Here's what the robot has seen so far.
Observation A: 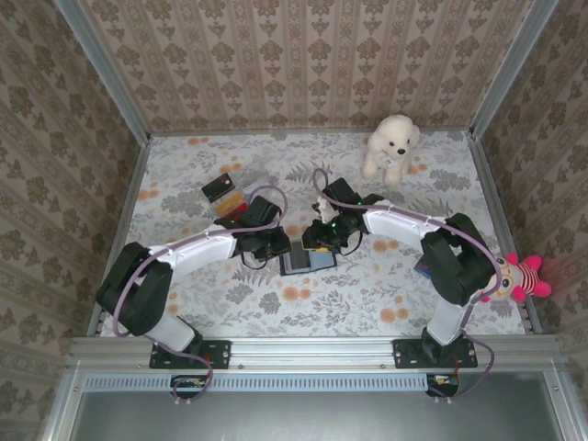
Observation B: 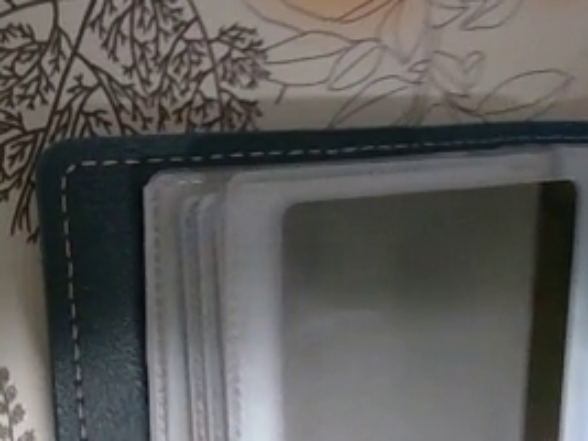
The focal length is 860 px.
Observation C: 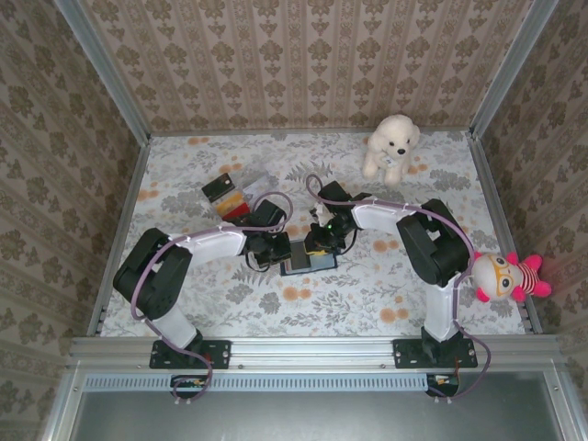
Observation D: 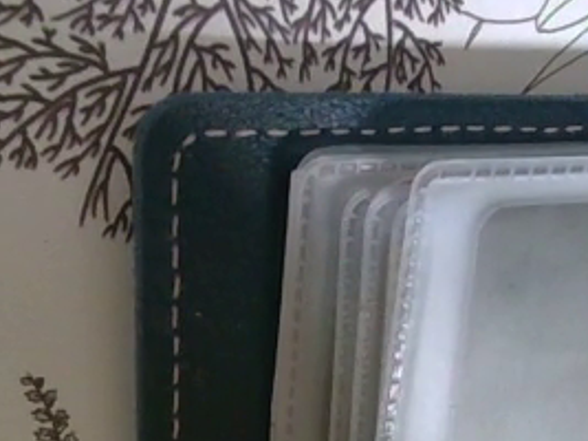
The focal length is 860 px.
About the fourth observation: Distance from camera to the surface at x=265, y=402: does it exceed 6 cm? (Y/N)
Y
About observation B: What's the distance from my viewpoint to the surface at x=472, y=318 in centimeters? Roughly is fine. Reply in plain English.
The z-distance from the camera to the surface at x=472, y=318 is 14 cm.
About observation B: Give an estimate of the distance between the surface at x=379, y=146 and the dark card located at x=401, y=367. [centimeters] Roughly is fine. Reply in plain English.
A straight line from the surface at x=379, y=146 to the dark card located at x=401, y=367 would be 4 cm long.
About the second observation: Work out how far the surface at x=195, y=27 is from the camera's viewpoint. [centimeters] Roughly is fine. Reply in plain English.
In camera coordinates, the surface at x=195, y=27 has a depth of 12 cm.
